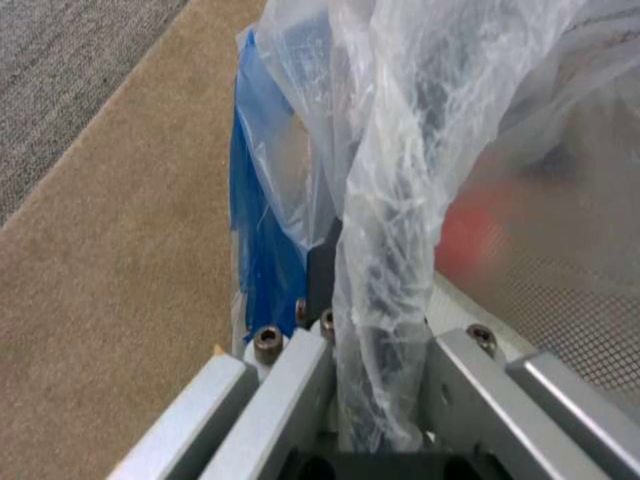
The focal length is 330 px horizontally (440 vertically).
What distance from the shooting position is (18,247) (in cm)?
37.5

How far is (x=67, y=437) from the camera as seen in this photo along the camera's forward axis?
0.339 meters

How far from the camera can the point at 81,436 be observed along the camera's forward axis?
34.2 cm

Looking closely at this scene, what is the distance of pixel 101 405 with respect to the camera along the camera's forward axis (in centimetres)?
35.4

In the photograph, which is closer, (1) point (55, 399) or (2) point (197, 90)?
(1) point (55, 399)

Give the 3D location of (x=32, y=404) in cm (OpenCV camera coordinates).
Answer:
(-30.3, 12.9, 33.9)

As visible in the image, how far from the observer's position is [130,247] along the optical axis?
1.326 feet

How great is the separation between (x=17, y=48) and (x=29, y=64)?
0.024 metres

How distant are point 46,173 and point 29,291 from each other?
119mm

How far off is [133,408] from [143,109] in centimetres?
30.0

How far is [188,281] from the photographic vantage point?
0.410 metres

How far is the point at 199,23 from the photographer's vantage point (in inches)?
20.49

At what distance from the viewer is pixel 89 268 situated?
1.266 ft

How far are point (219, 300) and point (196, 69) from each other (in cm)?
27.5

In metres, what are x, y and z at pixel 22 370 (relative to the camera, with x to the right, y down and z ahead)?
(-0.319, 0.104, 0.345)

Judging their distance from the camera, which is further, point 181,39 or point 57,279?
point 181,39
